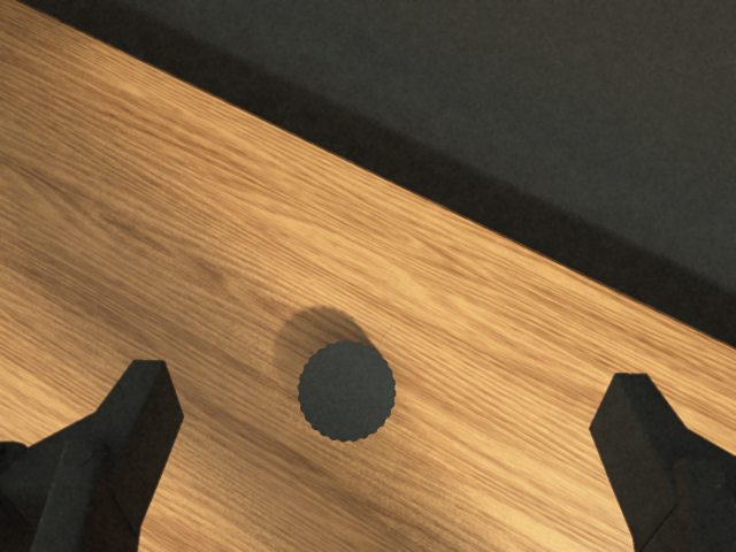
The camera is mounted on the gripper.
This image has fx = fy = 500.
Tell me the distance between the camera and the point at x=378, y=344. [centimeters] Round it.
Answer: 27
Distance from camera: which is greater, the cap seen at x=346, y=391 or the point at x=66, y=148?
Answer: point at x=66, y=148
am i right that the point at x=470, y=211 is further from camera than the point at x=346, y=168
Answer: Yep.
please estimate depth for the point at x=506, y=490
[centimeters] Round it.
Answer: 25
